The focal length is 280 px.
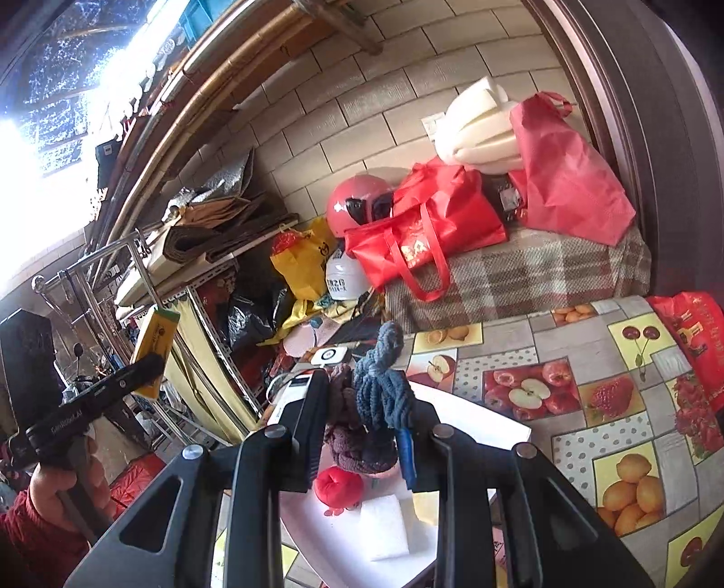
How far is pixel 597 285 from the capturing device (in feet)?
1.501

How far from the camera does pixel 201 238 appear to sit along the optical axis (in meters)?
0.789

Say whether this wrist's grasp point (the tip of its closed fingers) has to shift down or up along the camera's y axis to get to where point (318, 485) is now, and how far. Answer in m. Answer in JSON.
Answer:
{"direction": "down", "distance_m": 0.212}

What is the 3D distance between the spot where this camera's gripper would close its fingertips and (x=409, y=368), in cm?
45.6

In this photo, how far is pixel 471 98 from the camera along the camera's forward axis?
492 mm

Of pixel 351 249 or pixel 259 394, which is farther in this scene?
pixel 259 394

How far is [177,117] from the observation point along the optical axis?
0.646 meters

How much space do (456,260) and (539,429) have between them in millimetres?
445

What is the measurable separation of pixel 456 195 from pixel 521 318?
1.015 ft

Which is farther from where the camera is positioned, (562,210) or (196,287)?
(196,287)

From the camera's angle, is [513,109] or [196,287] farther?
[196,287]

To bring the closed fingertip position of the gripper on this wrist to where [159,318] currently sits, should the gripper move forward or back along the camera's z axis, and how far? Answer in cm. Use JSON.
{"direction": "forward", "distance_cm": 4.8}

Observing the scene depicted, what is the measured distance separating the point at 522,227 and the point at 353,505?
0.724 m

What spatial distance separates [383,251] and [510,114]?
468 mm

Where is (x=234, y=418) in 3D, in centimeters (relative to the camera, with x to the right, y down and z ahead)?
(-50.2, 45.0, 97.5)

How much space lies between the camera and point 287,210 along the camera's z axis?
1147 millimetres

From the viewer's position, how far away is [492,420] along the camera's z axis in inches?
12.87

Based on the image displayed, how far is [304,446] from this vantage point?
0.077 meters

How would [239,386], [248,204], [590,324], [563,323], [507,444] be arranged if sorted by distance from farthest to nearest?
[239,386]
[248,204]
[563,323]
[590,324]
[507,444]

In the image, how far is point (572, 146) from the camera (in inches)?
15.44

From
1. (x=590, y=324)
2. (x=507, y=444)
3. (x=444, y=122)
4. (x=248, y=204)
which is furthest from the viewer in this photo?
(x=248, y=204)

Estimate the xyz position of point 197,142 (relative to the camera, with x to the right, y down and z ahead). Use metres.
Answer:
(-0.788, -0.797, 1.012)

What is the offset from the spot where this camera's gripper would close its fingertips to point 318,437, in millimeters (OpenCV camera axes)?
(-14, 7, -45)

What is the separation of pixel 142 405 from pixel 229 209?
240.5 cm

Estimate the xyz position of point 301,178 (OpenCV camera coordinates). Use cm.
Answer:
(-23.9, -52.6, 104.7)

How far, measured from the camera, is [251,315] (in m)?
1.037

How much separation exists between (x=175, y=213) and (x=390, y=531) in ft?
3.330
